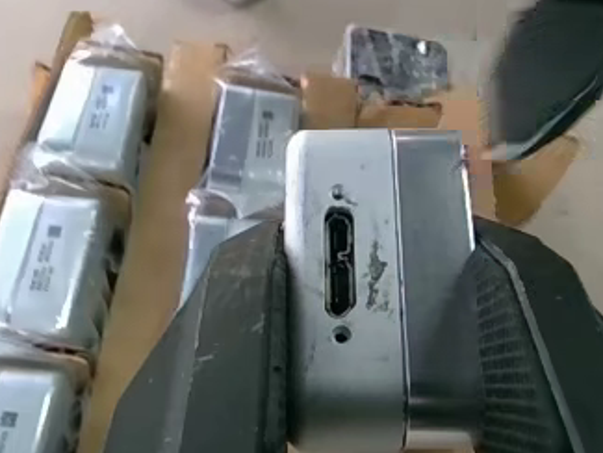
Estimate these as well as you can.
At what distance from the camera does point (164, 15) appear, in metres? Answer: It's about 0.286 metres away.
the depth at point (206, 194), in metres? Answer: Maybe 0.186 metres.
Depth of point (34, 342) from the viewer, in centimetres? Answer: 15.8 centimetres or so.
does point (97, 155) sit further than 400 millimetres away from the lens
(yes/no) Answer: No
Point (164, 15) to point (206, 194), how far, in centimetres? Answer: The distance is about 12.9 centimetres.
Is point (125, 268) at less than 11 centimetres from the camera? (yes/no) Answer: No
